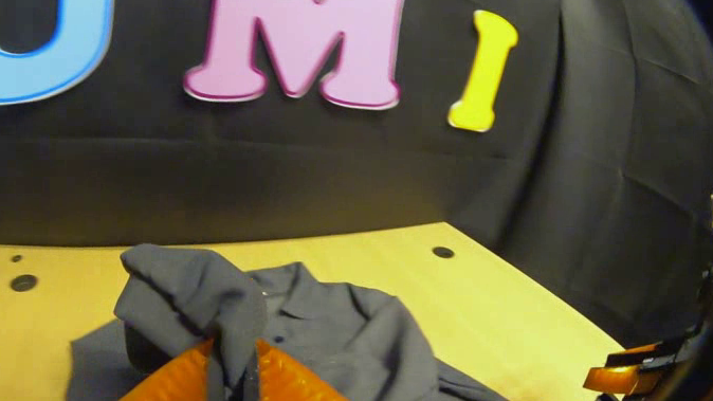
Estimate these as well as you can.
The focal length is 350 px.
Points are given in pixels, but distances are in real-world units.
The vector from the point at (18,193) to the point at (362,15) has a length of 0.660 meters.
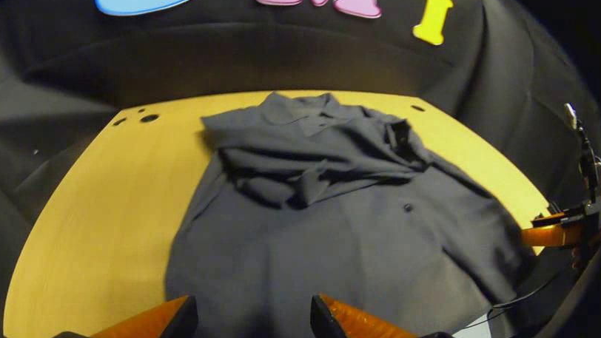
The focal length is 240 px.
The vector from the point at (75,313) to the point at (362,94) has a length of 0.919 meters.
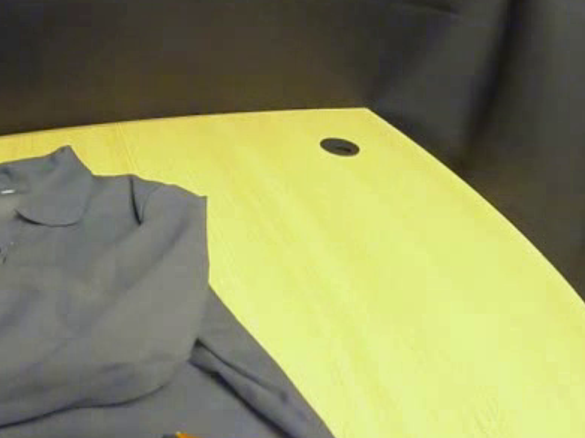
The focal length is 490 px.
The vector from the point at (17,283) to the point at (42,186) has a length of 0.194 meters.
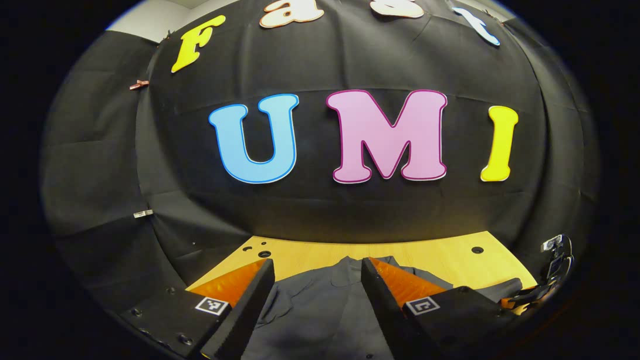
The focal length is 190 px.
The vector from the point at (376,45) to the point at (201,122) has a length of 0.671 meters.
